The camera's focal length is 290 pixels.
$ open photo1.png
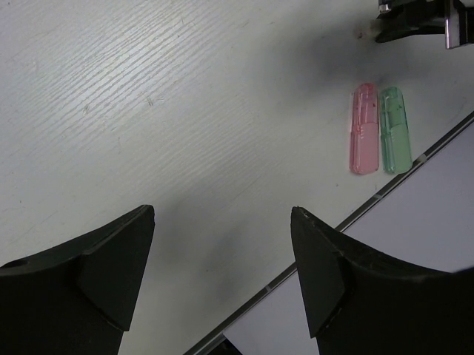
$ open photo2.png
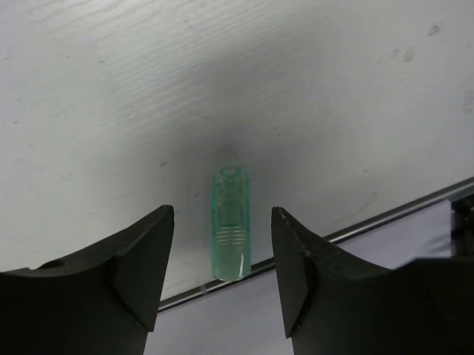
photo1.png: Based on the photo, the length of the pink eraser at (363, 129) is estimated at 3.4 inches.
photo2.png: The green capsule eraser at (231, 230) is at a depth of 7.1 inches.
